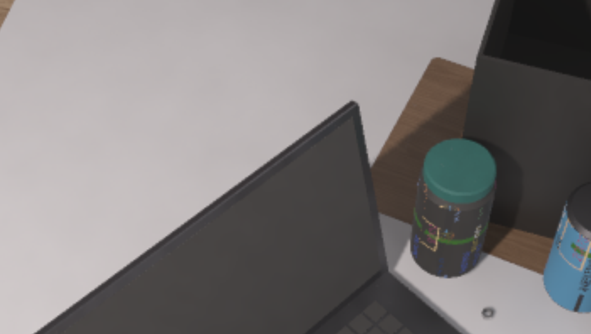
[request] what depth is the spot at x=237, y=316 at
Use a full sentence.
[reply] The estimated depth of the spot at x=237, y=316 from the camera is 35.0 inches.
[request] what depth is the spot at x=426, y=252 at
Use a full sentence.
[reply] The estimated depth of the spot at x=426, y=252 from the camera is 39.2 inches.
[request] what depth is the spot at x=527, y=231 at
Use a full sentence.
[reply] The estimated depth of the spot at x=527, y=231 from the camera is 41.4 inches.
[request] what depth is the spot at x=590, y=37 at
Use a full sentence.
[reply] The estimated depth of the spot at x=590, y=37 from the camera is 46.4 inches.
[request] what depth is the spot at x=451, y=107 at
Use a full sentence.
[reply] The estimated depth of the spot at x=451, y=107 from the camera is 45.3 inches.
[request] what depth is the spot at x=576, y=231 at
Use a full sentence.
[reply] The estimated depth of the spot at x=576, y=231 from the camera is 35.9 inches.
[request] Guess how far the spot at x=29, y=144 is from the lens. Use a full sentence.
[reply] Looking through the camera, the spot at x=29, y=144 is about 44.3 inches away.
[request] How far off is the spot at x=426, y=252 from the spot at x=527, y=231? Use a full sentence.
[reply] The 3D distance between the spot at x=527, y=231 and the spot at x=426, y=252 comes to 4.7 inches.
